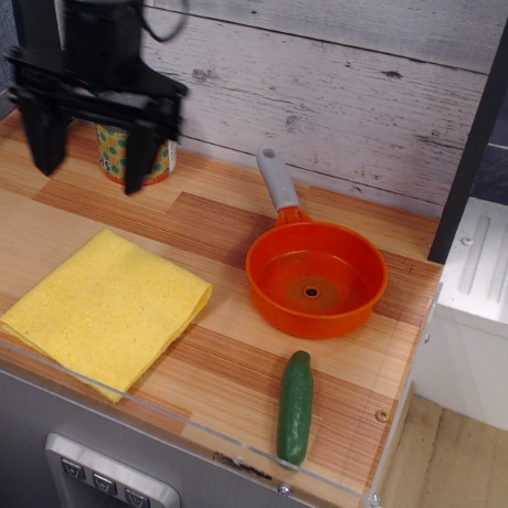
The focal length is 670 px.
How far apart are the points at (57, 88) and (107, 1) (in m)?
0.077
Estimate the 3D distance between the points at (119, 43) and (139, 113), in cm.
3.6
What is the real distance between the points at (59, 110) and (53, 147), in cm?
2.8
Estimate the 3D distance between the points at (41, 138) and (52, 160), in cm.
2.2
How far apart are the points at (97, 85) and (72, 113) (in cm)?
3.1
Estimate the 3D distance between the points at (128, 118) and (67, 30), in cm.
5.5
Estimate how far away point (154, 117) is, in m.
0.352
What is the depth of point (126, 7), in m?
0.337
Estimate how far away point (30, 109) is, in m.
0.366
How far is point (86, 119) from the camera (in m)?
0.370
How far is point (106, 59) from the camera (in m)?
0.336
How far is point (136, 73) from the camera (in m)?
0.357
